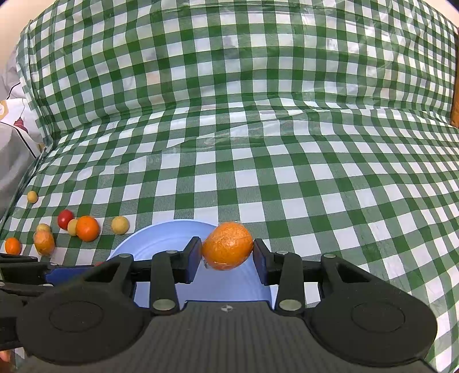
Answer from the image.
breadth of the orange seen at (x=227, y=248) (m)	0.034
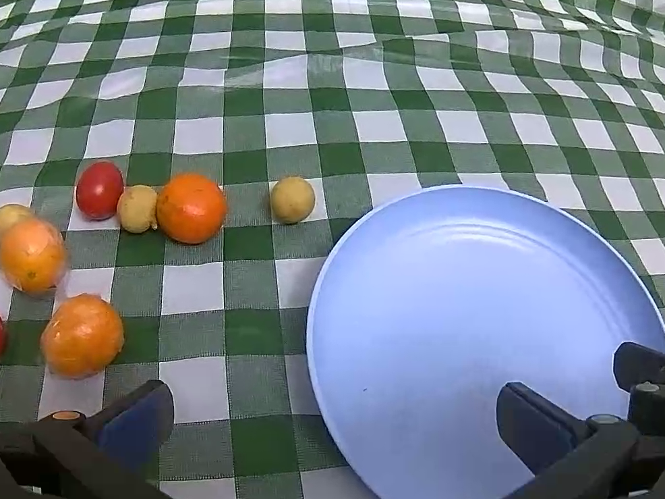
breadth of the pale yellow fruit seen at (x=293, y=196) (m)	0.026
